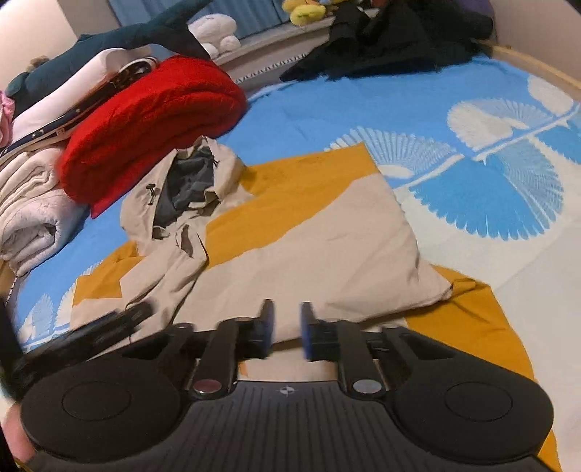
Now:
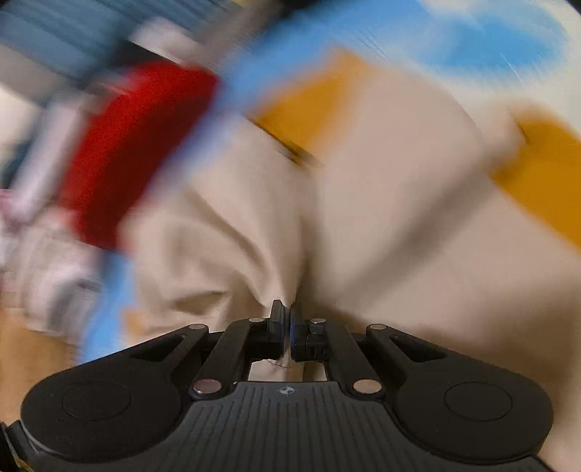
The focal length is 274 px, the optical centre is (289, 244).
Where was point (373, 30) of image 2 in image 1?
[393, 134]
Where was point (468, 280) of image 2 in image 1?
hidden
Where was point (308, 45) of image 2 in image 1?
[333, 117]
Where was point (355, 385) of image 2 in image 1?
on the gripper
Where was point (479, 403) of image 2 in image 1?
on the gripper
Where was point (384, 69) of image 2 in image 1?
[373, 194]
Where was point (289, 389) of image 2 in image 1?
on the gripper
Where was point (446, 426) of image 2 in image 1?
on the gripper
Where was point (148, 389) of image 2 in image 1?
on the gripper
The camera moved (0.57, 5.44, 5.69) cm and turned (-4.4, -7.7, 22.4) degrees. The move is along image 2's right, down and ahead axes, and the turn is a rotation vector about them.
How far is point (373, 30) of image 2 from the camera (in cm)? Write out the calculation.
Match in image 1: (393, 134)
Lens distortion: too large to triangulate
Depth by eye ≈ 30.3 cm
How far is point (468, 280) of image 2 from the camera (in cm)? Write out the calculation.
Match in image 1: hidden, so can't triangulate
Depth by eye ≈ 13.6 cm
